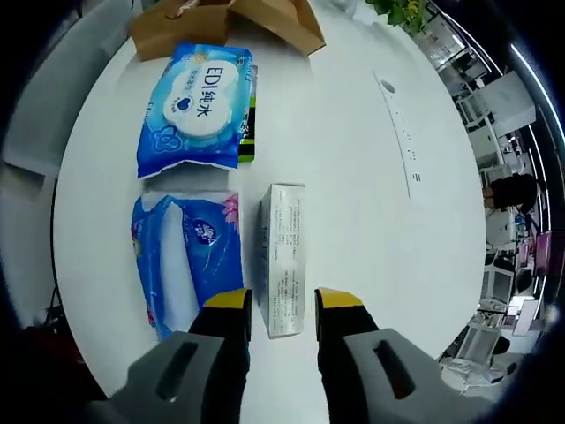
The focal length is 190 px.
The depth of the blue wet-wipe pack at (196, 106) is one hundred forty-eight millimetres.
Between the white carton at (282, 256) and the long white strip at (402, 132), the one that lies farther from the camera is the long white strip.
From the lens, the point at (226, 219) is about one hundred thirty-six millimetres away.
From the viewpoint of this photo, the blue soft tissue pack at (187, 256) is one hundred fourteen millimetres away.
